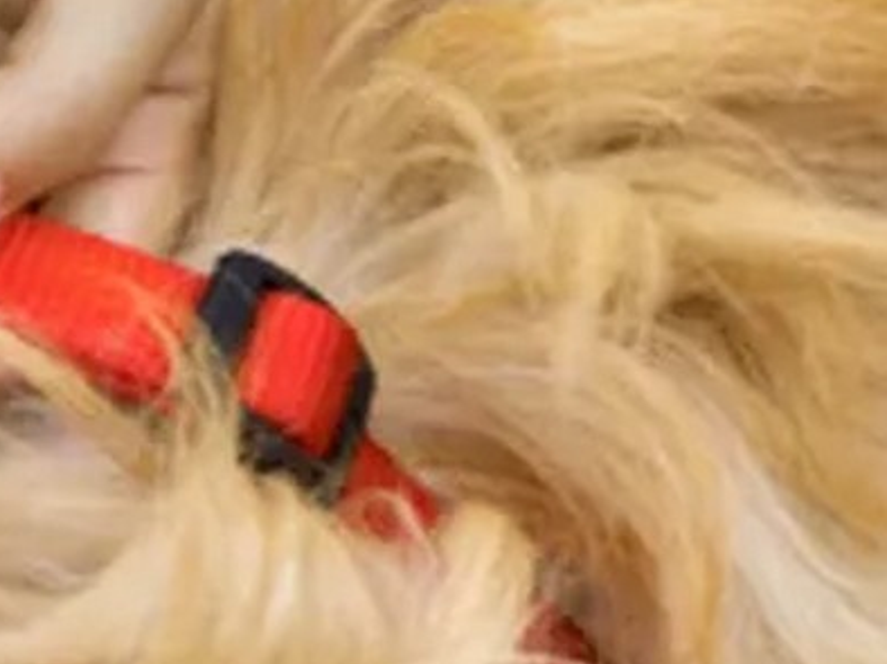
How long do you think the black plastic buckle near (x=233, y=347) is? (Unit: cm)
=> 3.0
